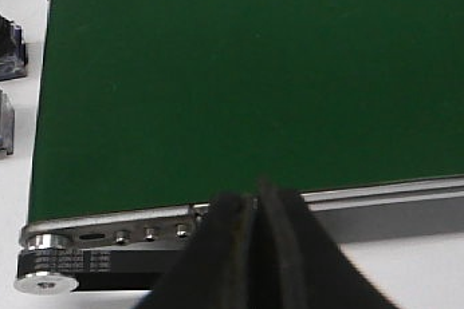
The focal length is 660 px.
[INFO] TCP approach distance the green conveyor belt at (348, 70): 22.8 centimetres
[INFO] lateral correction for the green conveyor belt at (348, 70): right
